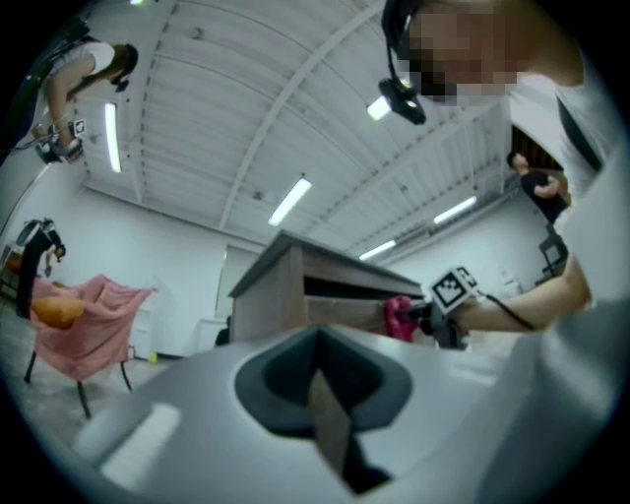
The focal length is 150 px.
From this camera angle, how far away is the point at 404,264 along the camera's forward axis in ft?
14.591

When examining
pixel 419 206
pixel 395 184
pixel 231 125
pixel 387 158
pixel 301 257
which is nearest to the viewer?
pixel 301 257

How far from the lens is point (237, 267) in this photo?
122.05 inches

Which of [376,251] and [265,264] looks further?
[376,251]

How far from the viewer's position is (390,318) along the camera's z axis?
30.1 cm

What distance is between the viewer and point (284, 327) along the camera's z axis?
0.181 metres

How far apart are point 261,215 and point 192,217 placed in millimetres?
1527

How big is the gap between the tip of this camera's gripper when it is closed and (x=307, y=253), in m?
0.135

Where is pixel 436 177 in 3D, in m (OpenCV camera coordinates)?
(2.430, -1.507, 2.295)

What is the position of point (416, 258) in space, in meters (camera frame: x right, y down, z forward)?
(3.222, 0.192, 4.174)

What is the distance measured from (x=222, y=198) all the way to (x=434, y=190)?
14.394 feet

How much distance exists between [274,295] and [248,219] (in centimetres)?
325.1

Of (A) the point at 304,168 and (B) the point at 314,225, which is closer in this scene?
(A) the point at 304,168

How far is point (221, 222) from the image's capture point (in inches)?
108.56

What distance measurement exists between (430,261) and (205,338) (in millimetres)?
5660

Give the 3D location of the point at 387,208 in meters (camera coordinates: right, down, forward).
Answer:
(1.613, -0.998, 3.065)

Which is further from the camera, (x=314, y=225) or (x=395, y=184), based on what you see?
(x=314, y=225)

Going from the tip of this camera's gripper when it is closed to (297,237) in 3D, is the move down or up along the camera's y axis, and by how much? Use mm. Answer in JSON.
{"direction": "up", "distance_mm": 76}

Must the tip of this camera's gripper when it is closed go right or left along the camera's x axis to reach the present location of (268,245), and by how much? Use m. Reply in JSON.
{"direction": "left", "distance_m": 0.088}

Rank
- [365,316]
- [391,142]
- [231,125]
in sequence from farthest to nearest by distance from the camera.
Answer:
1. [391,142]
2. [231,125]
3. [365,316]

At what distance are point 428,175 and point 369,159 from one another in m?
1.355

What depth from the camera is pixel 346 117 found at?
4.917ft

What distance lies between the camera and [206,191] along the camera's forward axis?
225.1 centimetres

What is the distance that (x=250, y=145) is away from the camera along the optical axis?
159.1 centimetres

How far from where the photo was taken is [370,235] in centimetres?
399.4

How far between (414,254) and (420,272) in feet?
2.000

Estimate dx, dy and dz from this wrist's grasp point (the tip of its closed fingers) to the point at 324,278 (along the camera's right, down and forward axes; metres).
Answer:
(0.006, -0.012, 0.123)
